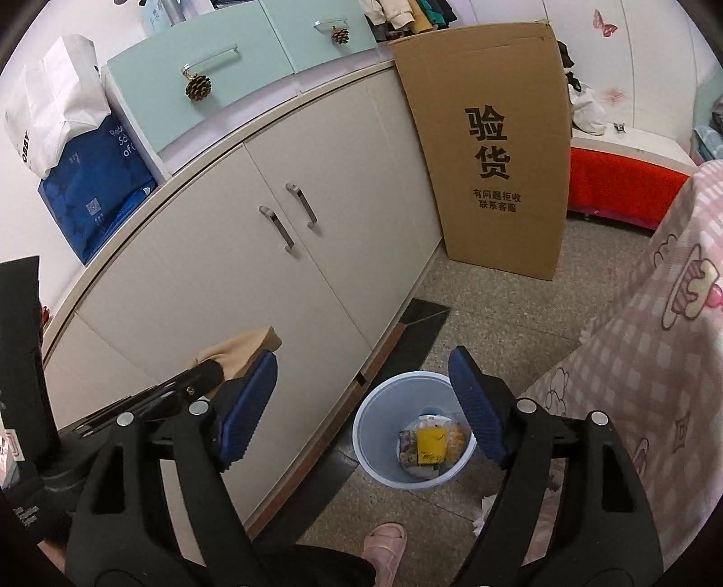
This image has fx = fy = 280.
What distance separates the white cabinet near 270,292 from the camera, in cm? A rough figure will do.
51 centimeters.
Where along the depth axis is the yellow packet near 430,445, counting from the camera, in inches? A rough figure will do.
23 inches.
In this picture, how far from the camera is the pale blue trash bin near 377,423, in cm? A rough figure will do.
58 centimeters.
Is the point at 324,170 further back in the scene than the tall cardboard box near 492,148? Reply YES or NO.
NO.
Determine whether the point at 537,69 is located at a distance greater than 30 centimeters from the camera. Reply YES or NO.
YES.
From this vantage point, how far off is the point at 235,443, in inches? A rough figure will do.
3 inches.
